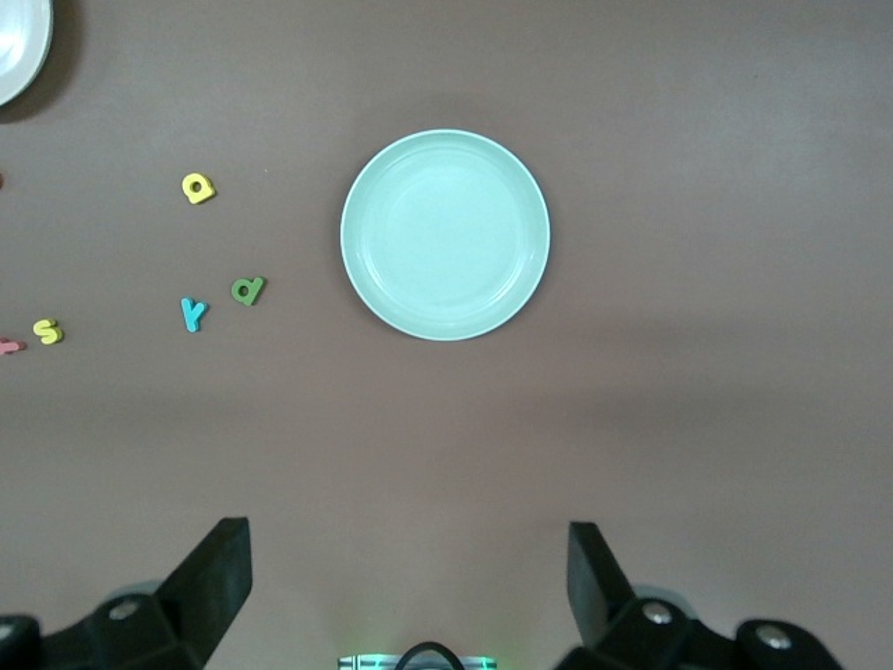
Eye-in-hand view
How far forward until the jaws are level with the green plate seen at 447,235? A rough figure will do. Don't use digits.
fifteen inches
Say the move that gets the fingers lined up with the green plate seen at 447,235. A rough figure will do. Don't use digits.
zero inches right; five inches up
